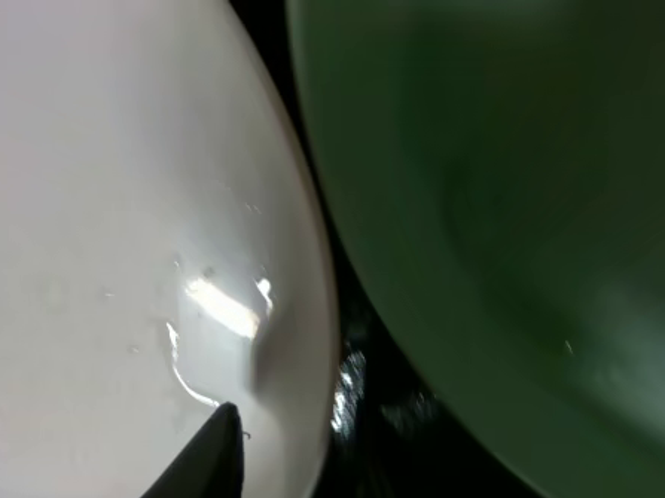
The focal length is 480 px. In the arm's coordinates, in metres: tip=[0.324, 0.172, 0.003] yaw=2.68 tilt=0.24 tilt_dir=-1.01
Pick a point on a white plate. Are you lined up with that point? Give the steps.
White plate: pixel (76, 281)
Going straight down, the gripper lands at: (292, 428)
Offset right in the picture ≈ -0.048 m
Offset up in the picture ≈ 0.027 m
Picture right, in the arm's axes = (cos(yaw), sin(yaw)) = (cos(2.68), sin(2.68)) = (-0.895, 0.445)
Picture up, in the arm's axes = (-sin(yaw), cos(yaw)) = (-0.445, -0.895)
Move = offset right × picture right + offset up × picture up = -0.048 × (-0.895, 0.445) + 0.027 × (-0.445, -0.895) = (0.031, -0.046) m
Target = tip + move = (0.324, 0.172) + (0.031, -0.046) = (0.355, 0.126) m
Length of the move = √(0.031² + (-0.046)²) = 0.055 m
Lined up (within 0.02 m)? 0.055 ≥ 0.02, so no
